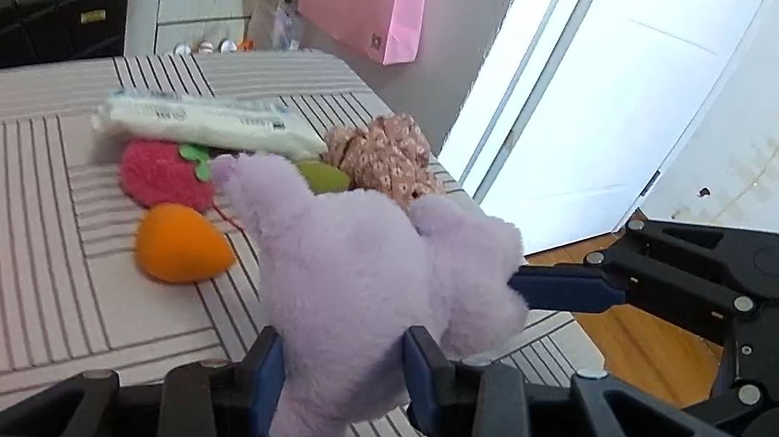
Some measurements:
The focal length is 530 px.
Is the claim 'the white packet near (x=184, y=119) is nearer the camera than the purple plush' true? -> no
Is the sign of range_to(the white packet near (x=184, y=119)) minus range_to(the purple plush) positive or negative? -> positive
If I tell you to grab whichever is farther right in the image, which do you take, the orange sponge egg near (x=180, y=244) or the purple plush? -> the purple plush
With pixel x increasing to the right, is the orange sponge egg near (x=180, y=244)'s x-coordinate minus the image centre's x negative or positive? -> negative
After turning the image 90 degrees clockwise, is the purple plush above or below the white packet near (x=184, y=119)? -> below
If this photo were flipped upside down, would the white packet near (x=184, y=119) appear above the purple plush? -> no
